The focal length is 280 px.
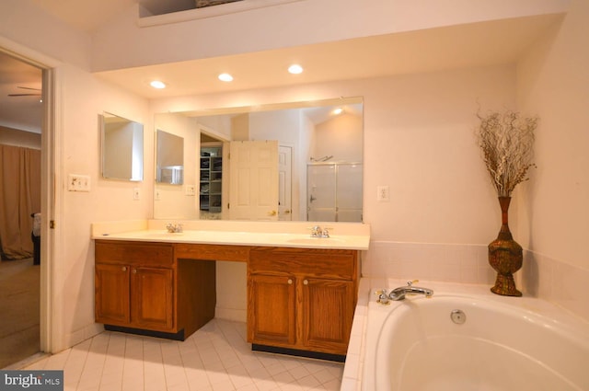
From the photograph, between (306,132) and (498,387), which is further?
(306,132)

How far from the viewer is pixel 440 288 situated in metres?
1.76

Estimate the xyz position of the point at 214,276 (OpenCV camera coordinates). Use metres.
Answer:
(-0.69, 0.70, 2.41)

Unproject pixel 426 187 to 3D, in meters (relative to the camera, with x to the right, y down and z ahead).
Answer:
(0.94, -0.06, 1.98)

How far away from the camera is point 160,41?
1.87 metres

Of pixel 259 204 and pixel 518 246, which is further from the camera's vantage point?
pixel 259 204

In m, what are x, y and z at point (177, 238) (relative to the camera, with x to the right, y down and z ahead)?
(-0.81, 0.30, 1.94)

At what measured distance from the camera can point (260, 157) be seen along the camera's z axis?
2.38 m

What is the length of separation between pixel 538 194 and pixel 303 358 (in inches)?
67.0

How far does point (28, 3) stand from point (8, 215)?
463 cm

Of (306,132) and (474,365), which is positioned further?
(306,132)

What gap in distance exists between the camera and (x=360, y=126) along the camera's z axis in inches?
83.6

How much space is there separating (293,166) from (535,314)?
1705 millimetres

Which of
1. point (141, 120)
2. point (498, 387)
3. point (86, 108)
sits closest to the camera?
point (498, 387)

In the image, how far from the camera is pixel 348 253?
1.64m

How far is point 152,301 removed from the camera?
1968 mm

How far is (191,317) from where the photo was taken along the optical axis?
210cm

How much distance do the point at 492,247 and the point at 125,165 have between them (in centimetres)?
272

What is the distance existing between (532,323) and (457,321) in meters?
0.30

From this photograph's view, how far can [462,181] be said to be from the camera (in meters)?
1.92

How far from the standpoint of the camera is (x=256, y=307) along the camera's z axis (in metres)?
1.79

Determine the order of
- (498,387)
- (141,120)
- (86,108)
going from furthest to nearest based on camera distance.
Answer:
(141,120) > (86,108) > (498,387)

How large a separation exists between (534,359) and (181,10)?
293cm
